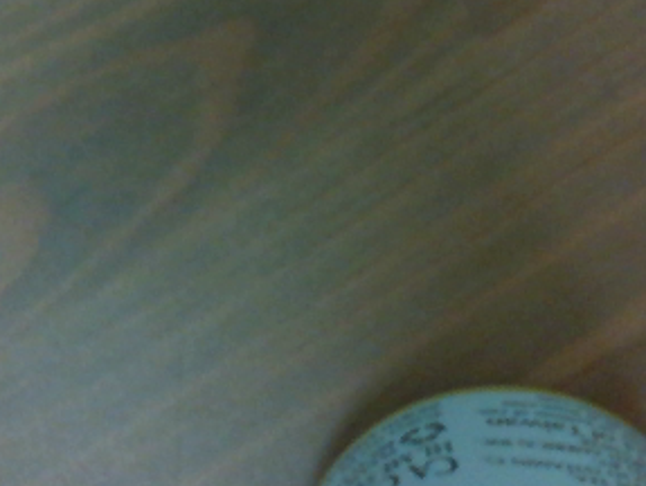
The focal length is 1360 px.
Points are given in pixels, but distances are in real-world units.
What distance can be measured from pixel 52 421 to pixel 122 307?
0.069 feet

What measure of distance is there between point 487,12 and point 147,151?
0.054 meters

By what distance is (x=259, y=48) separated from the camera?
0.199m

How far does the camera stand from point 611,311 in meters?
0.210

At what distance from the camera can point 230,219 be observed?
0.670ft

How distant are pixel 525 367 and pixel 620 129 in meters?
0.039

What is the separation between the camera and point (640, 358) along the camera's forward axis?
21.2 centimetres

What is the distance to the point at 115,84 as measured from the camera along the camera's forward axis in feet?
0.654

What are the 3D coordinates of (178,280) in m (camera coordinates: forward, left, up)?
(0.206, 0.022, -0.006)

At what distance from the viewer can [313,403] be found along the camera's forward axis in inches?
8.31

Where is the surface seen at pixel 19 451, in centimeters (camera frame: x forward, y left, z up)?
(20.9, 4.7, -3.2)

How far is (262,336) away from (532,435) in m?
0.043

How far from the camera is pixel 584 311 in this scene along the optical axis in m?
0.210

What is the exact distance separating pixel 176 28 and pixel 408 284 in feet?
0.171

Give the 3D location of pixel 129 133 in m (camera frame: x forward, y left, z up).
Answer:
(0.201, 0.029, 0.016)

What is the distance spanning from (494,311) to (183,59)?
0.199 ft

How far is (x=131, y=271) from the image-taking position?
205 millimetres

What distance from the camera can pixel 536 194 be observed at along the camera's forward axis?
0.206 meters
